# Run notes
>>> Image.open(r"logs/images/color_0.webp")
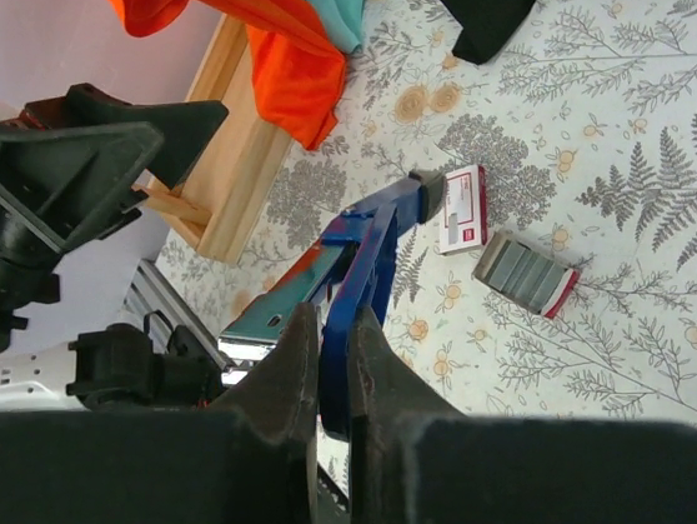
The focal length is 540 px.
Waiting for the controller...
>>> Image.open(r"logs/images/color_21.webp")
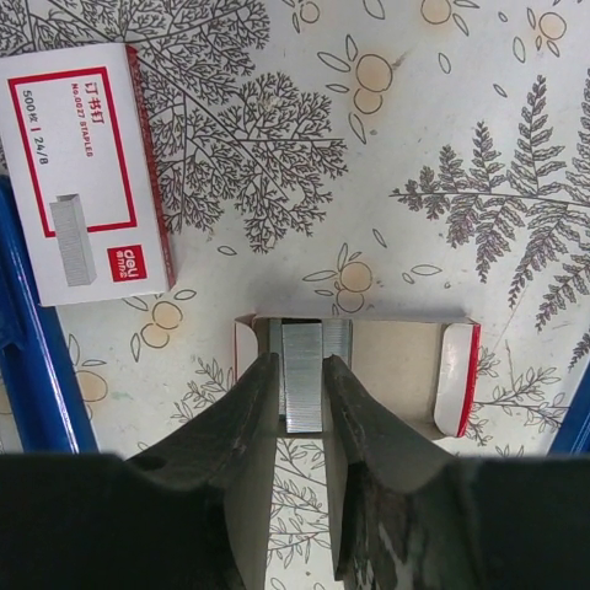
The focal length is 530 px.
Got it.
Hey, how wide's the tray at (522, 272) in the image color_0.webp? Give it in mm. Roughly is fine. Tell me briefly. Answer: The real width of the tray at (522, 272) in the image color_0.webp is roughly 40 millimetres.
